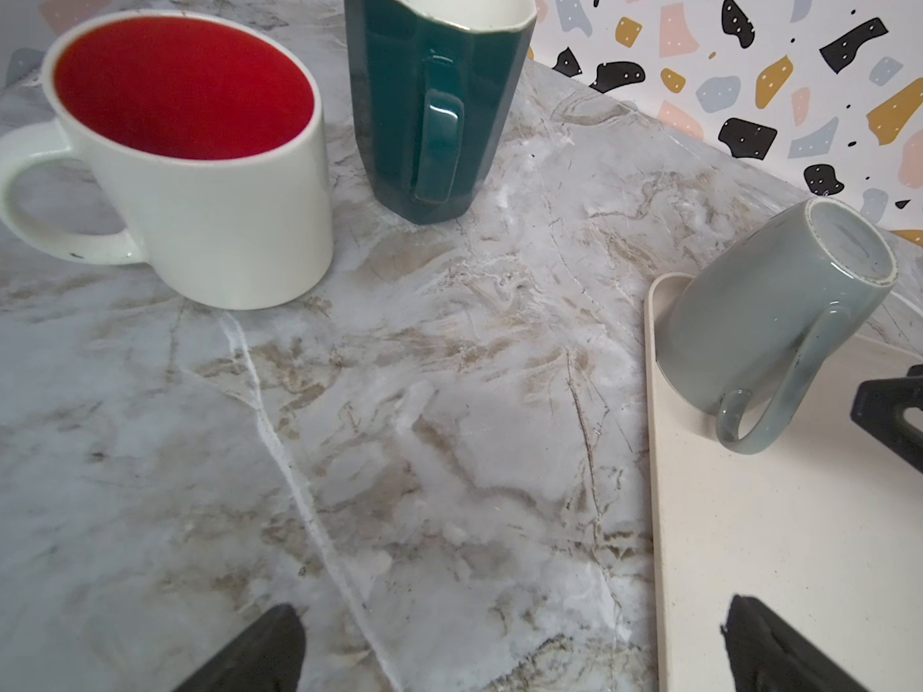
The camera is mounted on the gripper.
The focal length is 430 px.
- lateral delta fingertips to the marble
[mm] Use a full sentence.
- Taken left-right from the claw, the marble is located 66 millimeters to the left.
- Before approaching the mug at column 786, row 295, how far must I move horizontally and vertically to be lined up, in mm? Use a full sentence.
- Lining the jaws up with the mug at column 786, row 295 requires a translation of 123 millimeters to the right and 32 millimeters up.
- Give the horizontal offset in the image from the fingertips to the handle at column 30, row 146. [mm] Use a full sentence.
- Taken left-right from the claw, the handle at column 30, row 146 is located 160 millimeters to the left.
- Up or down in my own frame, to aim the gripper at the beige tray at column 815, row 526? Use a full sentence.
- For pointing at the beige tray at column 815, row 526, the required vertical shift in the gripper frame is down.
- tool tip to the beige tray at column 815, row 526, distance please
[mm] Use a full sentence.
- The distance from the fingertips to the beige tray is 230 millimeters.
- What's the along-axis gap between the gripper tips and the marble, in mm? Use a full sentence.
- Projected onto the approach axis, the distance from the fingertips to the marble comes to 99 millimeters.
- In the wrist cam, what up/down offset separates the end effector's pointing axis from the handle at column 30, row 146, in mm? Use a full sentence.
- To bring the jaws onto the handle at column 30, row 146 vertically in the wrist view, the gripper should travel 89 millimeters up.
